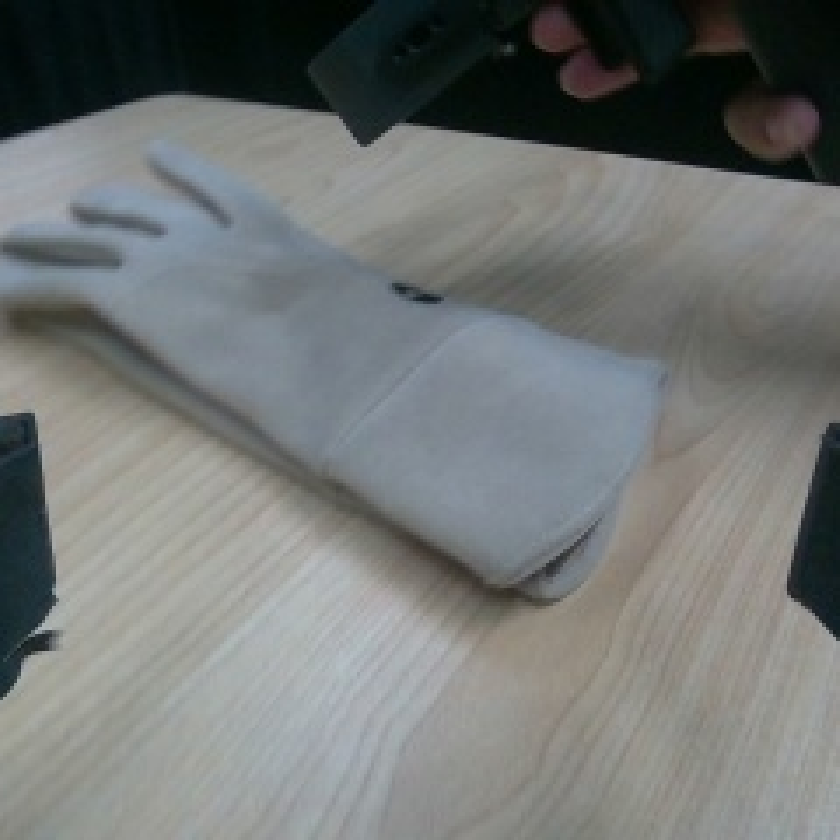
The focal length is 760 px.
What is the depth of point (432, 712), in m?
0.146
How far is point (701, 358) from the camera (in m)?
0.241
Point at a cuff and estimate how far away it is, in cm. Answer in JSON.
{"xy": [509, 442], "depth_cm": 18.1}
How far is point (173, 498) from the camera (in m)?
0.201
